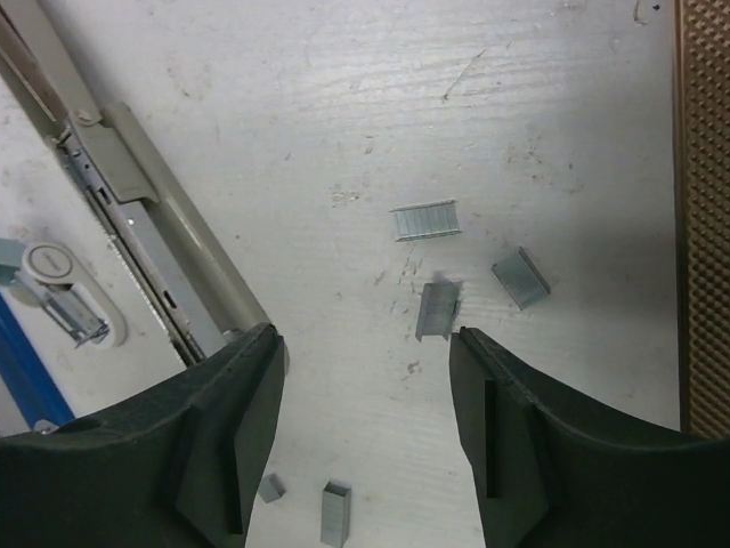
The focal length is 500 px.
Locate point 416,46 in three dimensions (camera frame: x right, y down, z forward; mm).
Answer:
(19, -83, 180)

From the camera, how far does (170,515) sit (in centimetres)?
7.0

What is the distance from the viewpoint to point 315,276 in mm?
225

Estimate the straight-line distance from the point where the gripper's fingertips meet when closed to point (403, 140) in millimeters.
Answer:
83

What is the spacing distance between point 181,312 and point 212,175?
64 mm

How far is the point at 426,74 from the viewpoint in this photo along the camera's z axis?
0.18m

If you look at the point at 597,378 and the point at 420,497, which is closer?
the point at 597,378

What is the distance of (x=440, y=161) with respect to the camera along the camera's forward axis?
0.19 metres

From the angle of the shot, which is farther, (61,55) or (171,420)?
(61,55)

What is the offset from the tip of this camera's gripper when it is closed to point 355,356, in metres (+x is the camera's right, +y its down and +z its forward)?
(-0.004, 0.020, 0.081)

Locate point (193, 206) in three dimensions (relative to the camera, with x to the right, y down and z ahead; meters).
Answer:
(-0.081, -0.032, 0.236)

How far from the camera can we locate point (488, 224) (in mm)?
190

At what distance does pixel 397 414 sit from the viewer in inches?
9.13

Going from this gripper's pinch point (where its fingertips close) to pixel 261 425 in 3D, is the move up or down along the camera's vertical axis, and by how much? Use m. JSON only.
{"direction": "down", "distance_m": 0.020}

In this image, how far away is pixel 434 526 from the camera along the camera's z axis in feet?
0.80

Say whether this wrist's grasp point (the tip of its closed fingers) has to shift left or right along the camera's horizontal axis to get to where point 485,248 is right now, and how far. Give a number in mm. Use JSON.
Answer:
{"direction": "right", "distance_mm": 47}

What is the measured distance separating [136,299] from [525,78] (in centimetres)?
22.1

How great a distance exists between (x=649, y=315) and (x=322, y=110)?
14.8 cm

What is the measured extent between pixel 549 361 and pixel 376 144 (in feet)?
0.36

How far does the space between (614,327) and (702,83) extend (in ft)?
0.32

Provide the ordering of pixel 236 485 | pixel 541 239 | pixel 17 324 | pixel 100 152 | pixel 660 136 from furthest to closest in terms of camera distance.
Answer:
1. pixel 17 324
2. pixel 100 152
3. pixel 541 239
4. pixel 660 136
5. pixel 236 485

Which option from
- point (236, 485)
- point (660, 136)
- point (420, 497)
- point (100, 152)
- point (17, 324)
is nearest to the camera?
point (236, 485)

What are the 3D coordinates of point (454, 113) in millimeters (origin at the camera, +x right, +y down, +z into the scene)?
(33, -59, 182)

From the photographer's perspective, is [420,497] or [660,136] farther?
[420,497]

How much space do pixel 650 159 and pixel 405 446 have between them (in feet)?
0.53

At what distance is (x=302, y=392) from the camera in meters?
0.25

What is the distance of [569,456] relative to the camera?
0.207 ft
